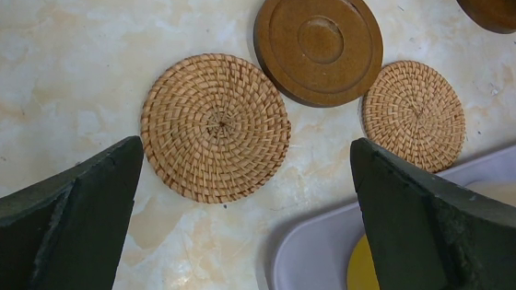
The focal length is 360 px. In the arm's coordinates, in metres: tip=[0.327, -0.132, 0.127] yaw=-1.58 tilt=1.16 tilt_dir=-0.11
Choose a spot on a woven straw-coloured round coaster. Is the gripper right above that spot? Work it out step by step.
Woven straw-coloured round coaster: at (216, 127)
Going straight down, the gripper lands at: (212, 169)
Error right in the picture ~ 0.002 m
Error up in the picture ~ 0.029 m
Picture right, in the arm's axes = (cos(yaw), sin(yaw)) = (cos(-1.58), sin(-1.58)) = (-0.009, -1.000)
Picture up, in the arm's axes = (-sin(yaw), cos(yaw)) = (1.000, -0.009)
Move = error right * picture right + error up * picture up = 0.002 * (-0.009, -1.000) + 0.029 * (1.000, -0.009) = (0.029, -0.002) m
Target = tip + move = (0.327, -0.132) + (0.029, -0.002) = (0.356, -0.134) m
Length of the move = sqrt(0.029**2 + (-0.002)**2) = 0.029 m
Lined up (within 0.02 m)? 0.029 >= 0.02, so no
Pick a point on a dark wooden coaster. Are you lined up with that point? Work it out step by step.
Dark wooden coaster: at (318, 40)
Going straight down, the gripper lands at: (212, 169)
Error right in the picture ~ 0.082 m
Error up in the picture ~ 0.103 m
Picture right, in the arm's axes = (cos(yaw), sin(yaw)) = (cos(-1.58), sin(-1.58)) = (-0.009, -1.000)
Picture up, in the arm's axes = (-sin(yaw), cos(yaw)) = (1.000, -0.009)
Move = error right * picture right + error up * picture up = 0.082 * (-0.009, -1.000) + 0.103 * (1.000, -0.009) = (0.102, -0.083) m
Target = tip + move = (0.327, -0.132) + (0.102, -0.083) = (0.429, -0.215) m
Length of the move = sqrt(0.102**2 + (-0.083)**2) = 0.132 m
Lined up (within 0.02 m)? 0.132 >= 0.02, so no
